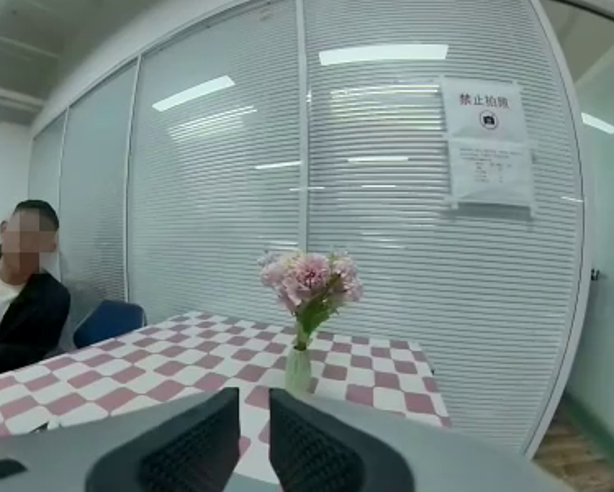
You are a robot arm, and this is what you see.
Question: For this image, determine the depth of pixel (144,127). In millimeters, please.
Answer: 1211 mm.

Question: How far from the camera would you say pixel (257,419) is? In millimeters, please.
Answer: 409 mm.

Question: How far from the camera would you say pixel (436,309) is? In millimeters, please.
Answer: 849 mm.

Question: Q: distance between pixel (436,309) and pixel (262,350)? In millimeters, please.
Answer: 627 mm.

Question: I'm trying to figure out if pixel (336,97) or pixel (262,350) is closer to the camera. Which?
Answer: Pixel (262,350).

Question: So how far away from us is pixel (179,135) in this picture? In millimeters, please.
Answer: 1140 mm.

